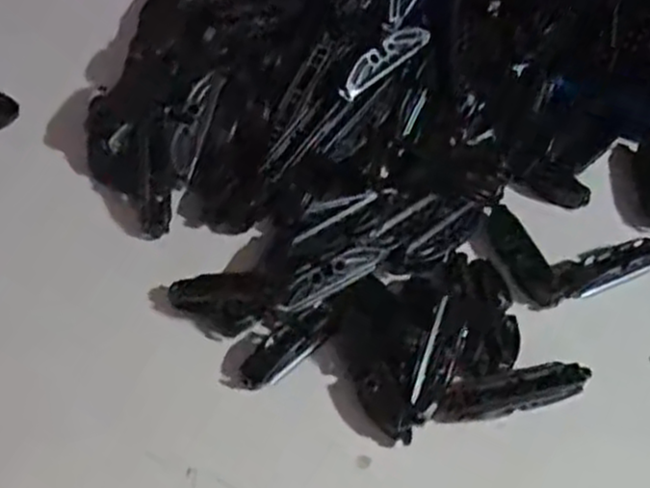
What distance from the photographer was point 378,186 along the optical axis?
474 millimetres

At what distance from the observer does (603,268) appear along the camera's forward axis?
0.461 meters

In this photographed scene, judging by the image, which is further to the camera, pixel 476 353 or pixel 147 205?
pixel 147 205

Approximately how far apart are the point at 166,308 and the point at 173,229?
0.058m

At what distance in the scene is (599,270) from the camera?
1.513 ft

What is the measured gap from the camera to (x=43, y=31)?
59.2 centimetres

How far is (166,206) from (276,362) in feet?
0.432

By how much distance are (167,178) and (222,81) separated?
2.94 inches

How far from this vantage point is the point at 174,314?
1.426 feet

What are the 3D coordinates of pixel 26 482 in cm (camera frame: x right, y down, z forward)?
(-14.9, 11.9, 38.0)

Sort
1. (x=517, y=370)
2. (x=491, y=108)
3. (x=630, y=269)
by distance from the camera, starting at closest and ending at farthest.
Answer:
(x=517, y=370) < (x=630, y=269) < (x=491, y=108)

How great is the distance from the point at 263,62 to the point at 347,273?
0.534 feet

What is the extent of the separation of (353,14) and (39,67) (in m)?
0.257

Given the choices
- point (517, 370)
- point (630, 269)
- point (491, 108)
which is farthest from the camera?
point (491, 108)

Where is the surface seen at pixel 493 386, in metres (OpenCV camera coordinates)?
(0.092, 0.078, 0.406)

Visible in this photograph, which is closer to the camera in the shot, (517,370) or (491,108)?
(517,370)

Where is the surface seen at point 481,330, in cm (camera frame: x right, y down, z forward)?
(8.9, 4.9, 42.5)

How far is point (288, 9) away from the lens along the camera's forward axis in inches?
20.37

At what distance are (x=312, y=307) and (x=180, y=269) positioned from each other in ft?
0.298

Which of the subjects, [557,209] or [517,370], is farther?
[557,209]

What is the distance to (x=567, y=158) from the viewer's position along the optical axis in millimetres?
502

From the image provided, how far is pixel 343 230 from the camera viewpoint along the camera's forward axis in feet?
1.469

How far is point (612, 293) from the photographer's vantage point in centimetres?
45.5
